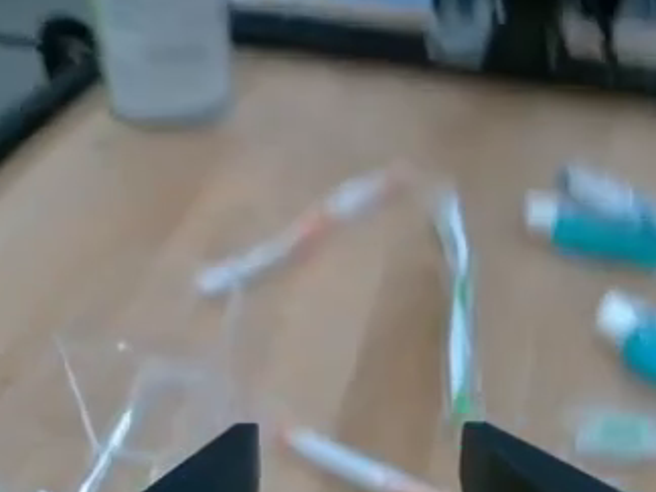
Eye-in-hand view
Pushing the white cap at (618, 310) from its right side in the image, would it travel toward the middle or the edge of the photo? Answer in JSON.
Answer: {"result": "the middle"}
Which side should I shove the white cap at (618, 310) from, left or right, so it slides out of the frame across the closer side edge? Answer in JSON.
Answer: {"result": "left"}
